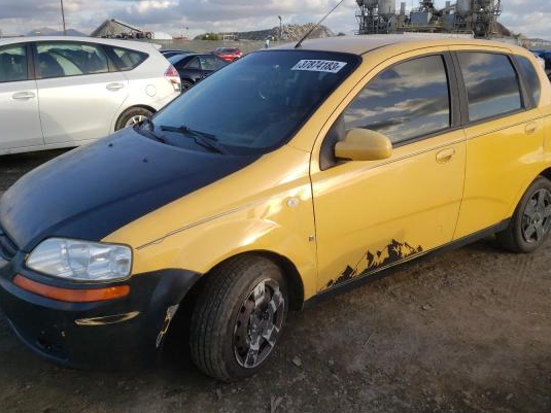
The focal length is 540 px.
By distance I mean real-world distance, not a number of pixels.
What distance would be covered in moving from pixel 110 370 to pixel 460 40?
301cm

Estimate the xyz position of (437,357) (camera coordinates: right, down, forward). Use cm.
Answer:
(89, 84, 294)

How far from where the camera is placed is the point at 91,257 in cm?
226

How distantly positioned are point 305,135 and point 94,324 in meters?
1.35

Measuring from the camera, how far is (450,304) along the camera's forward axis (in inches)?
139

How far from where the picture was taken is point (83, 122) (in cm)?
689

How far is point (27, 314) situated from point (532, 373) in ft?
8.28

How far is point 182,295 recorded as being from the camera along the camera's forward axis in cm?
237

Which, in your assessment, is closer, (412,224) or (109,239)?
(109,239)

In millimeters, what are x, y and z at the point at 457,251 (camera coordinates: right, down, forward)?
(1506, 374, 4398)

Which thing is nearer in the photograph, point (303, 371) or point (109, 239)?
point (109, 239)

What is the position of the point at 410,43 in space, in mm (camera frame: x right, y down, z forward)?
(837, -1009, 3323)

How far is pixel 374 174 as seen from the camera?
9.72 feet

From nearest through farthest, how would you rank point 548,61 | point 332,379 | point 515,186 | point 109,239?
point 109,239, point 332,379, point 515,186, point 548,61

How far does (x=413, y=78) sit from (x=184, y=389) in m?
2.22

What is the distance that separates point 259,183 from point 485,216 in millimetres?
1974

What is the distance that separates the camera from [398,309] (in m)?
3.45

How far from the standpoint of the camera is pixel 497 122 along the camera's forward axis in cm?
367

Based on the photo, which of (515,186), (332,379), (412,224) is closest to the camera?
(332,379)

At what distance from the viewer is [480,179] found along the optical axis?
11.7ft

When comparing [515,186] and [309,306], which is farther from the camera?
[515,186]

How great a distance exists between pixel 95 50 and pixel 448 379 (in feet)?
20.6

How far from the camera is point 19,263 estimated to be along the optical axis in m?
2.39
